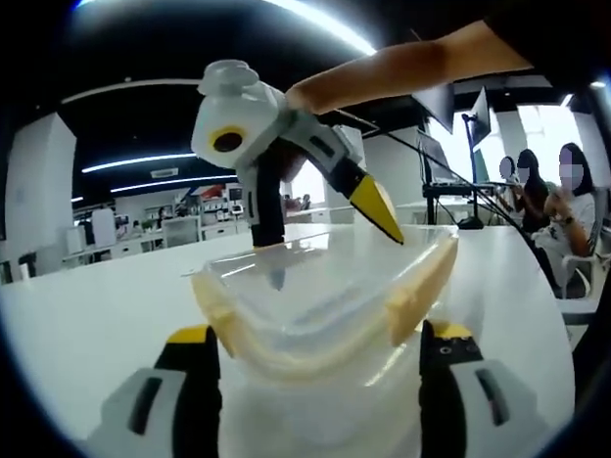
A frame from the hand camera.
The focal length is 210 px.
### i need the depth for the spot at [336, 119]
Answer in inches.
It's 161.5 in away.

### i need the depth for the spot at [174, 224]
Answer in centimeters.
Somewhere near 179.5 cm.

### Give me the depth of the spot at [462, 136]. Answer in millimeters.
I'd estimate 3075 mm.

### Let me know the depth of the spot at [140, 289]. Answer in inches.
11.8 in, roughly.

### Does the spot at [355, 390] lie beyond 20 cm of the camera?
Nope

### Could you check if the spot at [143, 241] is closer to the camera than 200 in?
Yep

